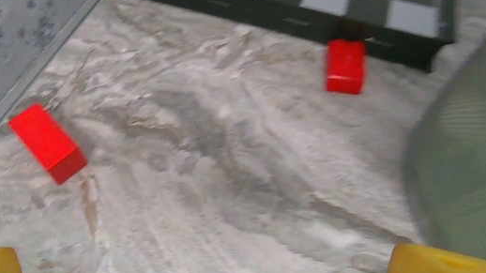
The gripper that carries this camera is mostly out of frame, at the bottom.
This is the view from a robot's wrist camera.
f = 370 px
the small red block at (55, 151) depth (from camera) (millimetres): 281
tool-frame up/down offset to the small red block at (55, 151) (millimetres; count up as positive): -65
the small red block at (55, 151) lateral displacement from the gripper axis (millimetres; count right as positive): -111
